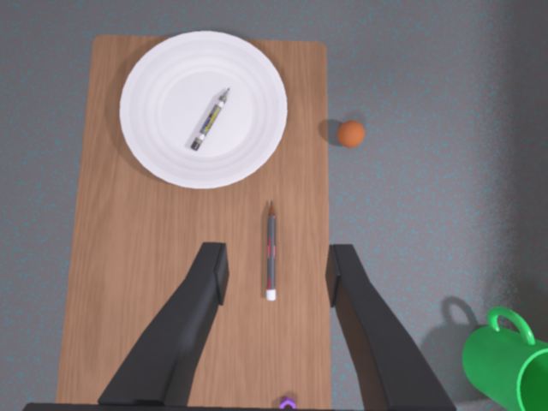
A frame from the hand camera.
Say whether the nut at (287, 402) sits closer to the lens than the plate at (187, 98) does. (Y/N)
Y.

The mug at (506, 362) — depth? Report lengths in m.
0.320 meters.

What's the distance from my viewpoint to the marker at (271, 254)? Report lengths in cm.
38.0 centimeters.

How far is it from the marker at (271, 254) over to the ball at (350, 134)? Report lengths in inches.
7.6 inches.

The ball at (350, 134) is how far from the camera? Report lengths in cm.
38.1 centimeters.

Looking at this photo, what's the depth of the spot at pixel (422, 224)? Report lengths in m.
0.404 meters.

